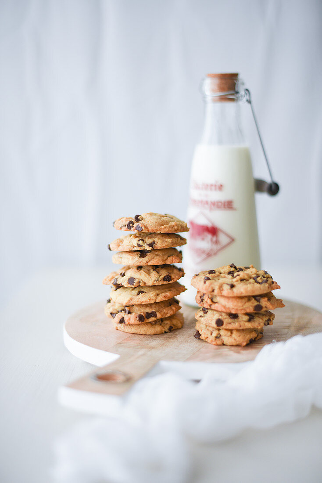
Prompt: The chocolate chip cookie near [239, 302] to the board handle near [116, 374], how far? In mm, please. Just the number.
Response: 112

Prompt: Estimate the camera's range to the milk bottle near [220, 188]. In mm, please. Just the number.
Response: 632

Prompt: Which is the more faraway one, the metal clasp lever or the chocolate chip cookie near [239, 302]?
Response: metal clasp lever

